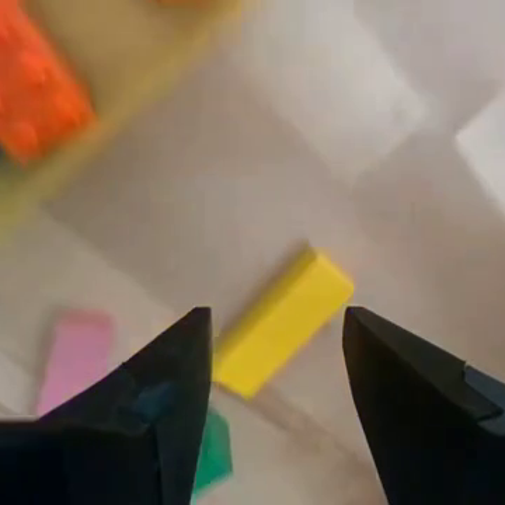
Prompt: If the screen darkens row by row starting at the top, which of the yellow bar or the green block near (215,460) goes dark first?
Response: The yellow bar.

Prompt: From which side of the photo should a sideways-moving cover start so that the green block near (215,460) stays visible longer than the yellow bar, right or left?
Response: Right.

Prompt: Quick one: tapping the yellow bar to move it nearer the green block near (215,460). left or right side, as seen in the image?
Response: Right.

